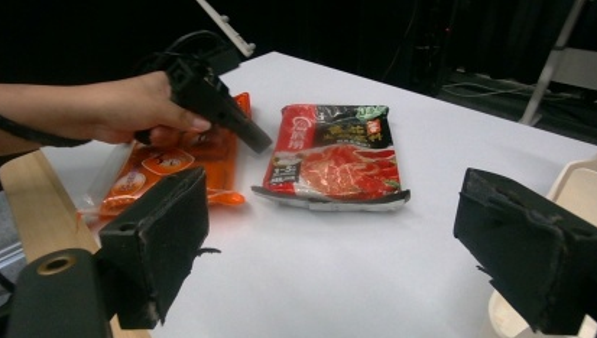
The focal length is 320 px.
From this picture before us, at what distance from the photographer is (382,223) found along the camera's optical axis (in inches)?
12.17

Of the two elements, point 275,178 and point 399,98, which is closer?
point 275,178

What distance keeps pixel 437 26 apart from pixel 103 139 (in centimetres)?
194.8

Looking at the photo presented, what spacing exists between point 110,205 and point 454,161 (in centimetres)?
39.2

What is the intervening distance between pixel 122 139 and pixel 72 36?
84.0 centimetres

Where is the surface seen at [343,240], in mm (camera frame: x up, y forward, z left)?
(-67, 295, -42)

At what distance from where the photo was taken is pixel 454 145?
0.41 metres

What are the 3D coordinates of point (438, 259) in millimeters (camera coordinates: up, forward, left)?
(-79, 273, -123)

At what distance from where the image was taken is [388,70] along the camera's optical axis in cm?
160.9

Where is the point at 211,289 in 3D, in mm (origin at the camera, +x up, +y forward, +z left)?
(-101, 262, 72)

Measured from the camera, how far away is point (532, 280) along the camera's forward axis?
68 millimetres

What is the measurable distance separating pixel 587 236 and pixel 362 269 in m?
0.22

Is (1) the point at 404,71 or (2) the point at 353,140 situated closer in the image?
(2) the point at 353,140

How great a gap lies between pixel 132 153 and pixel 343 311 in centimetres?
31.9

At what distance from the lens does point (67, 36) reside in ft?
3.03

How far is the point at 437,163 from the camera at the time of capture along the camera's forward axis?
37.8cm

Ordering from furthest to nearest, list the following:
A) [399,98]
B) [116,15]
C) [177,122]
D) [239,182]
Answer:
[116,15], [399,98], [239,182], [177,122]

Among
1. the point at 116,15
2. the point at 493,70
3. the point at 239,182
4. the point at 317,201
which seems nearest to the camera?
the point at 317,201

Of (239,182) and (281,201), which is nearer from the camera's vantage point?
(281,201)

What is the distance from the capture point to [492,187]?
0.262ft

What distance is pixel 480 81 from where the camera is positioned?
200.6 cm

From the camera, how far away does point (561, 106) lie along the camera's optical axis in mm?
1703

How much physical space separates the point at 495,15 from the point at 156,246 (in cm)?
233.4
